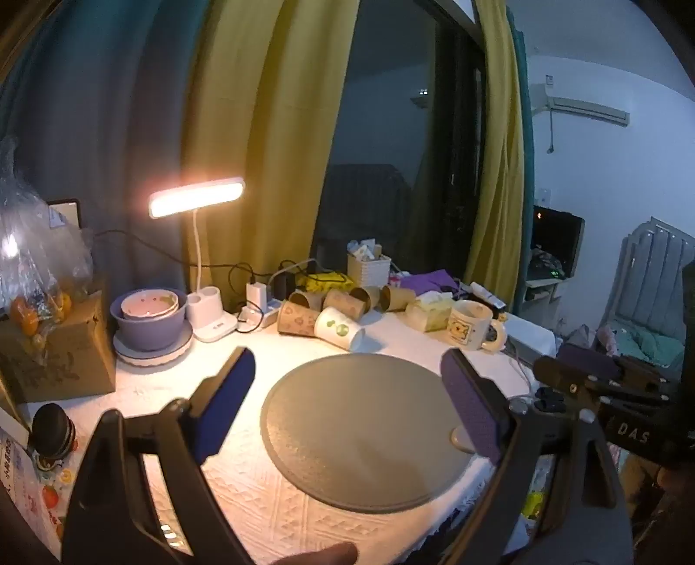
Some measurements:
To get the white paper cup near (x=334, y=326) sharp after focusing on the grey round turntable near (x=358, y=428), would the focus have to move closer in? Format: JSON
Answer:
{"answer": "no"}
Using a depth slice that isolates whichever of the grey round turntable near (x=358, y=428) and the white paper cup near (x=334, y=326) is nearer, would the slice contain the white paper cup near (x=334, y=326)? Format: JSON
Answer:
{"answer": "no"}
